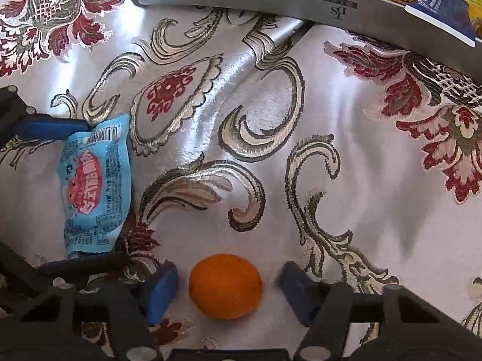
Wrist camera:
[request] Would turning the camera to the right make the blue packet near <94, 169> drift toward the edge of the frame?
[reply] yes
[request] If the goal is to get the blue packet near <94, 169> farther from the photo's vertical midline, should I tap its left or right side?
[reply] right
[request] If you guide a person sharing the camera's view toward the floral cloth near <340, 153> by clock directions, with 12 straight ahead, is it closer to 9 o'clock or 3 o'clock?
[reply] 3 o'clock
